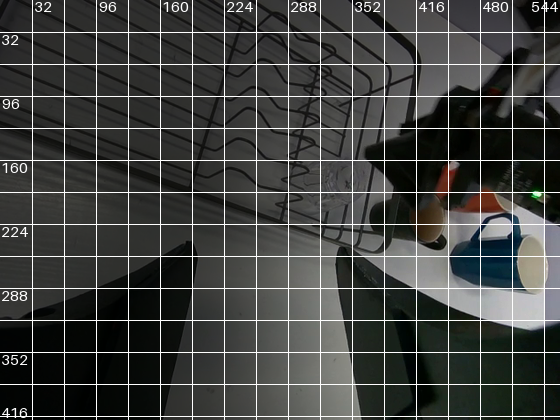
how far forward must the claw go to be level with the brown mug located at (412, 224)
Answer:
Approx. 186 mm
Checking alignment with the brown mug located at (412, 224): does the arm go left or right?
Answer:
Right
